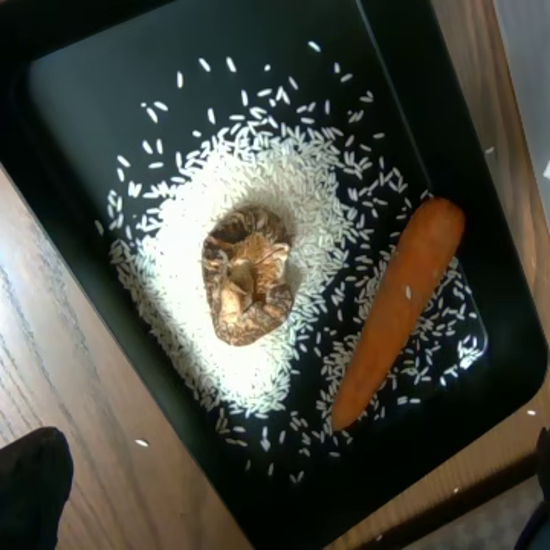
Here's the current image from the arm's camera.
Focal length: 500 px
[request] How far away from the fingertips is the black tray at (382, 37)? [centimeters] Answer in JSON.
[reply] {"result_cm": 21.9}
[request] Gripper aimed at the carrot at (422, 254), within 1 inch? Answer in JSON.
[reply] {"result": false}
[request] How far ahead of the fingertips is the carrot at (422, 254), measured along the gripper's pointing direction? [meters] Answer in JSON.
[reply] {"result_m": 0.161}
